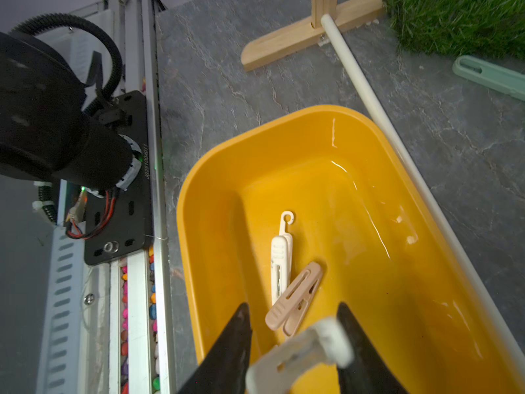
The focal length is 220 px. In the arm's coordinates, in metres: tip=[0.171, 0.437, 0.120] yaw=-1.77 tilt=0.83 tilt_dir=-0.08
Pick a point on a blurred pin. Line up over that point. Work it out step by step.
Blurred pin: at (301, 355)
Spot straight below the gripper: (306, 299)
Offset right in the picture ~ 0.004 m
Offset up in the picture ~ -0.011 m
Picture right, in the arm's axes = (cos(yaw), sin(yaw)) = (cos(-1.77), sin(-1.77)) = (-0.198, -0.980)
Picture up, in the arm's axes = (-sin(yaw), cos(yaw)) = (0.980, -0.198)
Move = offset right * picture right + offset up * picture up = 0.004 * (-0.198, -0.980) + (-0.011) * (0.980, -0.198) = (-0.012, -0.002) m
Target = tip + move = (0.171, 0.437) + (-0.012, -0.002) = (0.159, 0.435) m
Distance to move = sqrt((-0.012)**2 + (-0.002)**2) = 0.012 m
Lined up before moving (within 0.02 m)? 0.012 < 0.02, so yes
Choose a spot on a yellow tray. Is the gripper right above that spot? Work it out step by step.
Yellow tray: at (213, 190)
Spot straight below the gripper: (306, 299)
Offset right in the picture ~ -0.079 m
Offset up in the picture ~ 0.082 m
Picture right, in the arm's axes = (cos(yaw), sin(yaw)) = (cos(-1.77), sin(-1.77)) = (-0.198, -0.980)
Picture up, in the arm's axes = (-sin(yaw), cos(yaw)) = (0.980, -0.198)
Move = offset right * picture right + offset up * picture up = -0.079 * (-0.198, -0.980) + 0.082 * (0.980, -0.198) = (0.096, 0.061) m
Target = tip + move = (0.171, 0.437) + (0.096, 0.061) = (0.267, 0.498) m
Distance to move = sqrt(0.096**2 + 0.061**2) = 0.114 m
Lined up (within 0.02 m)? 0.114 >= 0.02, so no
